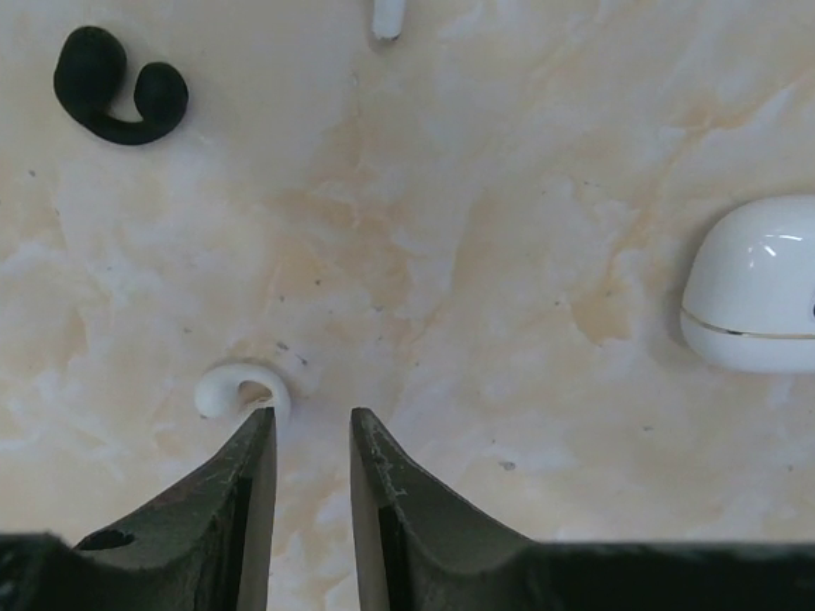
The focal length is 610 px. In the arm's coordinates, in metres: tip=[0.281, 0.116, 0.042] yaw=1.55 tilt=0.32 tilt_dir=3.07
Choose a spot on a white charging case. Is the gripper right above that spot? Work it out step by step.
White charging case: pixel (807, 280)
Spot straight below the gripper: (312, 359)
Gap right in the image ≈ 0.112 m
Gap up in the image ≈ 0.037 m
Image right, in the arm's axes = (cos(yaw), sin(yaw)) = (cos(1.55), sin(1.55)) = (0.021, 1.000)
Image up, in the arm's axes = (-sin(yaw), cos(yaw)) = (-1.000, 0.021)
Move = gap right * image right + gap up * image up = 0.112 * (0.021, 1.000) + 0.037 * (-1.000, 0.021) = (-0.035, 0.113) m
Goal = tip + move = (0.281, 0.116) + (-0.035, 0.113) = (0.246, 0.229) m
Length of the move = sqrt((-0.035)^2 + 0.113^2) = 0.118 m
Lined up (within 0.02 m)? 0.118 >= 0.02, so no
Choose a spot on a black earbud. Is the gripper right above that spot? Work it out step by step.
Black earbud: pixel (93, 62)
Spot straight below the gripper: (312, 359)
Gap right in the image ≈ -0.046 m
Gap up in the image ≈ 0.079 m
Image right, in the arm's axes = (cos(yaw), sin(yaw)) = (cos(1.55), sin(1.55)) = (0.021, 1.000)
Image up, in the arm's axes = (-sin(yaw), cos(yaw)) = (-1.000, 0.021)
Move = gap right * image right + gap up * image up = -0.046 * (0.021, 1.000) + 0.079 * (-1.000, 0.021) = (-0.080, -0.044) m
Goal = tip + move = (0.281, 0.116) + (-0.080, -0.044) = (0.201, 0.072) m
Length of the move = sqrt((-0.080)^2 + (-0.044)^2) = 0.091 m
Lined up (within 0.02 m)? 0.091 >= 0.02, so no
